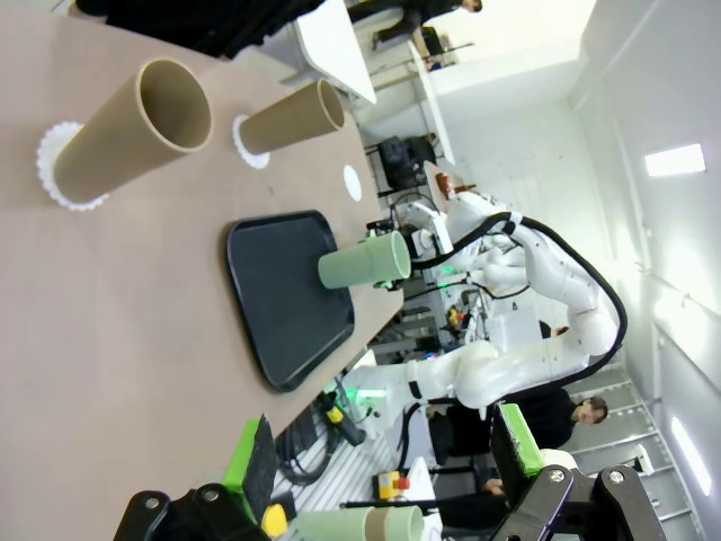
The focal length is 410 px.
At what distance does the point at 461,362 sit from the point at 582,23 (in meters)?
4.047

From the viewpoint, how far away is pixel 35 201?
0.955 ft

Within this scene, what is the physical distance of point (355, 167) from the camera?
109.7 cm

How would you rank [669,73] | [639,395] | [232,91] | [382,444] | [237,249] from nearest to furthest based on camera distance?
[237,249] < [232,91] < [382,444] < [669,73] < [639,395]

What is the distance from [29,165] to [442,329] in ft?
7.810

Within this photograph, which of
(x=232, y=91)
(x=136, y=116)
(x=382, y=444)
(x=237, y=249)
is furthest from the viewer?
(x=382, y=444)

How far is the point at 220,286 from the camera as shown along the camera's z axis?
521mm

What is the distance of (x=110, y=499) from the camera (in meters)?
0.296

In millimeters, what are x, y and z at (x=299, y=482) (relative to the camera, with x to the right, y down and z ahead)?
(-129, 436, 792)

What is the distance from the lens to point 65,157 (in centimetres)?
29.7

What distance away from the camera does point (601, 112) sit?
364.1 cm

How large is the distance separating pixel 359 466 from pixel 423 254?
24.37 inches

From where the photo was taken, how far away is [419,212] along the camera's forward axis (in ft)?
2.890

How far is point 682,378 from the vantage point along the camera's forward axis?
2.872 m

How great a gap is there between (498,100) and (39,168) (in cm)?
488.3

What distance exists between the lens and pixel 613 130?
3.463m

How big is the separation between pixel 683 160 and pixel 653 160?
0.588 meters

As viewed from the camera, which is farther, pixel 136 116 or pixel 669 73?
pixel 669 73

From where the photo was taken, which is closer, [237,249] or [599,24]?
[237,249]

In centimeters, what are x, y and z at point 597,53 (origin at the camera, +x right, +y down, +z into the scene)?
(234.6, -220.7, 314.5)

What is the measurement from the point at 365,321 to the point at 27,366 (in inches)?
29.11

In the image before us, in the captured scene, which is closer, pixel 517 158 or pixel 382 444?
pixel 382 444

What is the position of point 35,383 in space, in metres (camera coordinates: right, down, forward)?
(-0.276, 0.091, 0.263)
